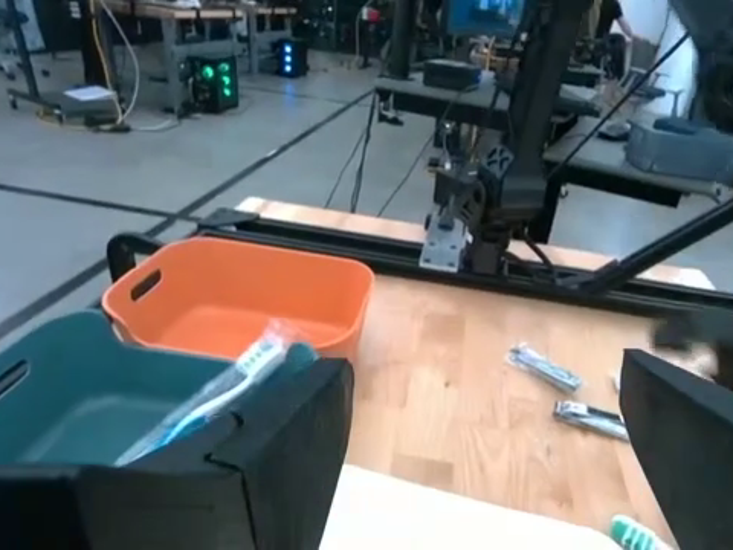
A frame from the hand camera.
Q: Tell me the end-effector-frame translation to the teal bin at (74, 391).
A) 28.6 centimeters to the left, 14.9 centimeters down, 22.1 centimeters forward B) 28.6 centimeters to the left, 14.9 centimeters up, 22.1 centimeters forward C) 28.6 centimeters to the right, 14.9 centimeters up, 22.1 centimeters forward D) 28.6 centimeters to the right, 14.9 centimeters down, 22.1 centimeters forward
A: A) 28.6 centimeters to the left, 14.9 centimeters down, 22.1 centimeters forward
